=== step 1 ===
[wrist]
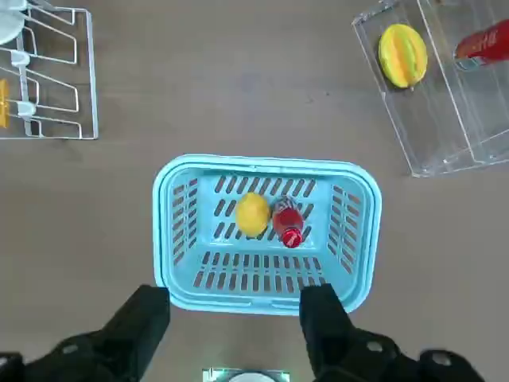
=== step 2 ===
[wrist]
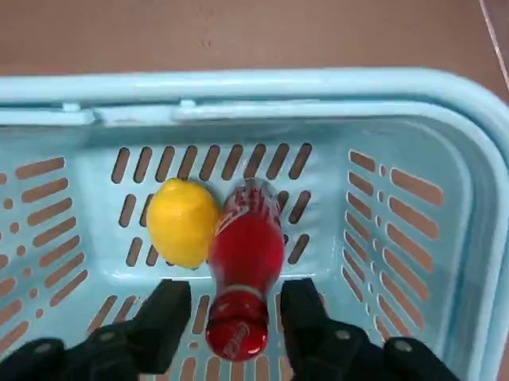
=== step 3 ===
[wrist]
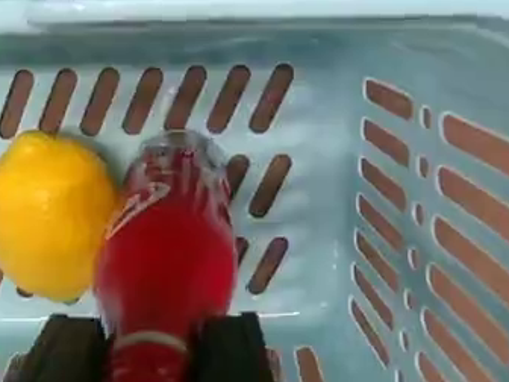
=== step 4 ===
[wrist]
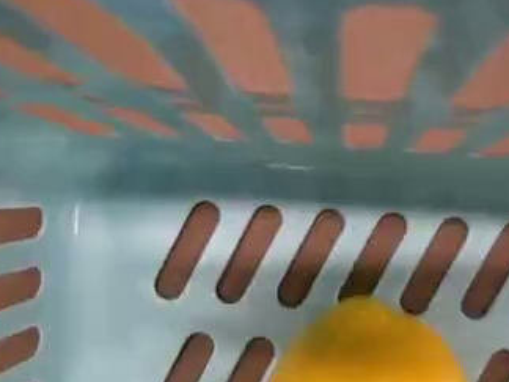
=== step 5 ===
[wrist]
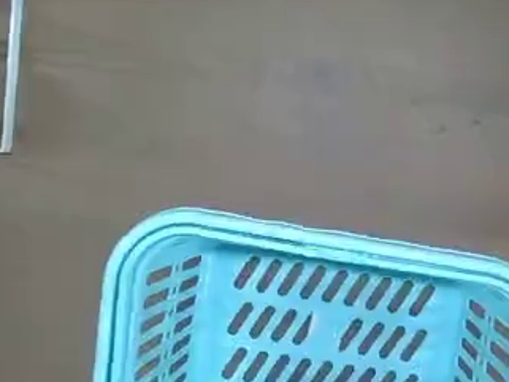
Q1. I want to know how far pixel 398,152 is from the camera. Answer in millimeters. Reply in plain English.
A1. Measured from the camera, pixel 398,152 is 583 mm away.

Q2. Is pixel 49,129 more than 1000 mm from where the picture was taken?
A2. No.

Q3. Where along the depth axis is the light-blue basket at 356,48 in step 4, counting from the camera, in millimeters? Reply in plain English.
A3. The camera sees the light-blue basket at 356,48 in step 4 at a depth of 80 mm.

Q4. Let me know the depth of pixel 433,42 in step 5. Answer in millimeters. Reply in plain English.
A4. The distance between the lens and pixel 433,42 in step 5 is 576 mm.

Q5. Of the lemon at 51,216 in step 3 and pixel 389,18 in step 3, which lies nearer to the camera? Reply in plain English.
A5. Between the lemon at 51,216 in step 3 and pixel 389,18 in step 3, the lens is nearest to pixel 389,18 in step 3.

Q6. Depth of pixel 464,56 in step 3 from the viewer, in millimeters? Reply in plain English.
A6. Relative to the camera, pixel 464,56 in step 3 sits at a depth of 178 mm.

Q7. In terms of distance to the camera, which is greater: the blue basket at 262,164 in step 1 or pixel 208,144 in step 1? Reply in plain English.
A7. Ranking the blue basket at 262,164 in step 1 and pixel 208,144 in step 1 by depth, the farther comes out as pixel 208,144 in step 1.

